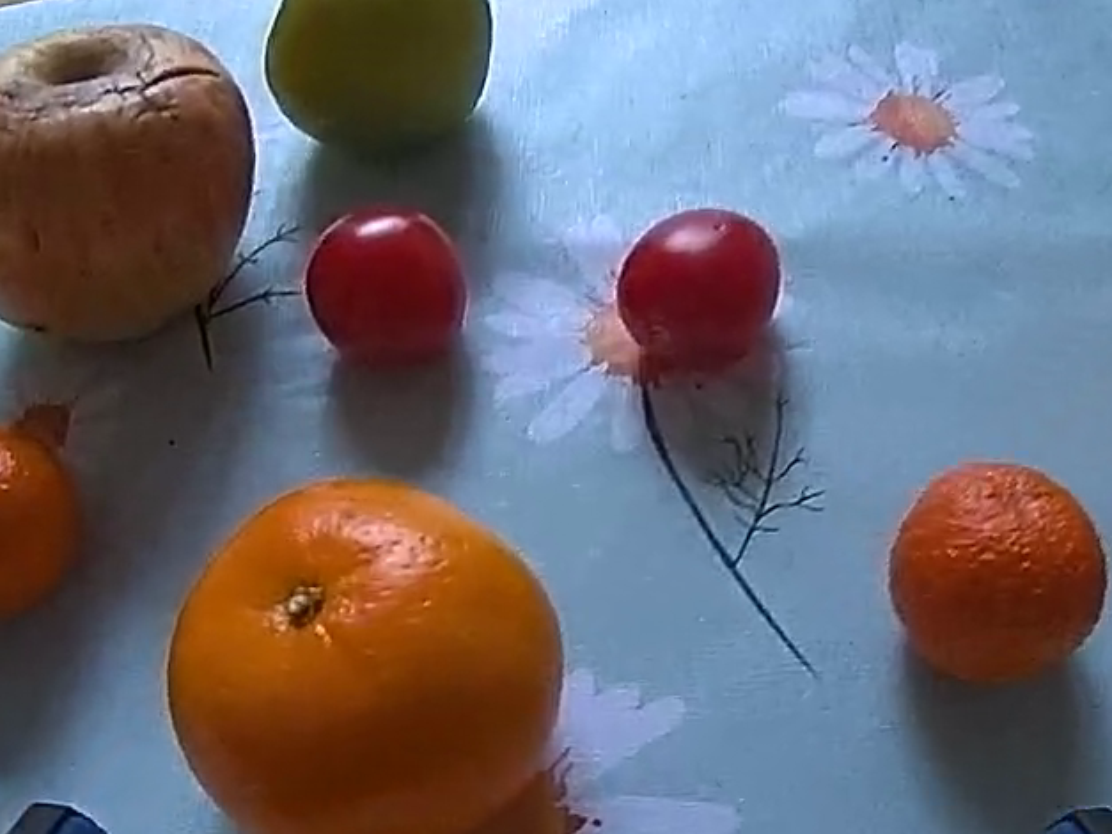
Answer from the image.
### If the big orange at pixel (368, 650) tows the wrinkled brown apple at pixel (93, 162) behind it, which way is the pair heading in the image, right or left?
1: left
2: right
2

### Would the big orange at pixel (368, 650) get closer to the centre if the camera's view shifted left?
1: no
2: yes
2

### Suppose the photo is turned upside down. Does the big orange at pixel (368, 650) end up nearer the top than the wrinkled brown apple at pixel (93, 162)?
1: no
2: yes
2

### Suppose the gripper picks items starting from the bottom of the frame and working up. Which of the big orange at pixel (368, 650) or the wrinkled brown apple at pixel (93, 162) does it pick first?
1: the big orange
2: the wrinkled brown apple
1

